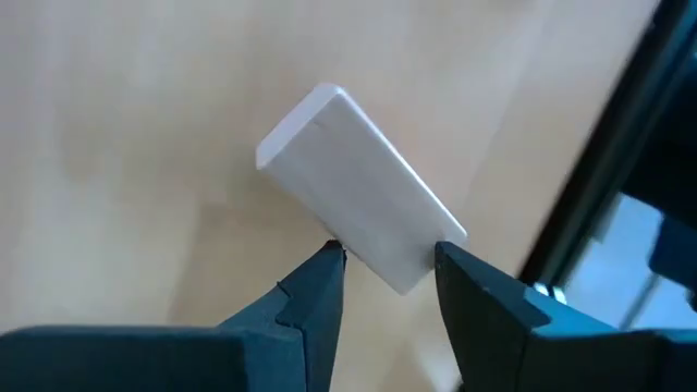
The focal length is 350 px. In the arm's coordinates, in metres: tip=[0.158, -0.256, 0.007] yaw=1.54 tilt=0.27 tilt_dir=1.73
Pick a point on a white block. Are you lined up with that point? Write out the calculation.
White block: at (359, 201)
Spot straight below the gripper: (384, 261)
Offset right in the image ≈ -0.011 m
Offset up in the image ≈ 0.024 m
Image right, in the arm's axes = (cos(yaw), sin(yaw)) = (cos(1.54), sin(1.54)) = (0.031, 1.000)
Image up, in the arm's axes = (-sin(yaw), cos(yaw)) = (-1.000, 0.031)
Move = offset right × image right + offset up × image up = -0.011 × (0.031, 1.000) + 0.024 × (-1.000, 0.031) = (-0.024, -0.010) m
Target = tip + move = (0.158, -0.256) + (-0.024, -0.010) = (0.134, -0.266) m
Distance to move = √((-0.024)² + (-0.010)²) = 0.026 m
Lined up (within 0.02 m)? 0.026 ≥ 0.02, so no
